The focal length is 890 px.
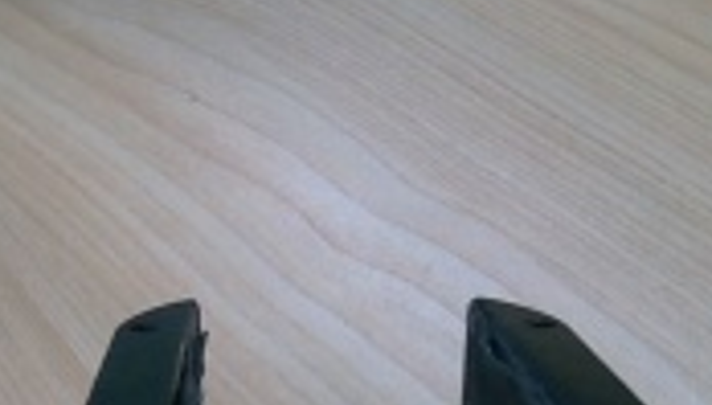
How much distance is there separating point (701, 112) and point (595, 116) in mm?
27

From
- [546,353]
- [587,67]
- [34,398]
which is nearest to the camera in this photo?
[546,353]

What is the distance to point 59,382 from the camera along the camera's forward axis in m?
0.212

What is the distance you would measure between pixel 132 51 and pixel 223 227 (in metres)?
0.077

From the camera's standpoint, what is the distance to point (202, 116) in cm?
26.4

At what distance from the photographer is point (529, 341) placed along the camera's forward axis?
0.090m

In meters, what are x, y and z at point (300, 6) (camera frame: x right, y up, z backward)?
(-0.018, 0.061, -0.289)

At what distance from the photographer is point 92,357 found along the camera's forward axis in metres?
0.216

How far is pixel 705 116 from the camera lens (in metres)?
0.253

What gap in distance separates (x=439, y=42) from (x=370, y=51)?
21 mm

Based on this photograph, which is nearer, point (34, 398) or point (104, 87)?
point (34, 398)

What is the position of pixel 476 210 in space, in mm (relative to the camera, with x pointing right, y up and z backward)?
(31, -3, -238)

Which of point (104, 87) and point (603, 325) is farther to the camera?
point (104, 87)

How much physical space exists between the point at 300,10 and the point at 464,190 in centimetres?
8.6

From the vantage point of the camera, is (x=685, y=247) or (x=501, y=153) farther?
(x=501, y=153)

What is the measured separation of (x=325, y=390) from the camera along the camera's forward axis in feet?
0.685

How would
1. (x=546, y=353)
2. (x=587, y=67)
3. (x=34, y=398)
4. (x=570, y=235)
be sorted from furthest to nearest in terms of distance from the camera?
1. (x=587, y=67)
2. (x=570, y=235)
3. (x=34, y=398)
4. (x=546, y=353)

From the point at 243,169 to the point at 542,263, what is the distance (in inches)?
3.33

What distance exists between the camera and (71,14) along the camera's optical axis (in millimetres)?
294

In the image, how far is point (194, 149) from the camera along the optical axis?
0.256 metres

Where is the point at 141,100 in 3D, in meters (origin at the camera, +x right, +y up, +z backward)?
(-0.065, 0.031, -0.269)

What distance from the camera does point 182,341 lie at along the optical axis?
9.0 centimetres

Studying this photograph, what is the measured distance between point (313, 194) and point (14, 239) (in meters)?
0.084
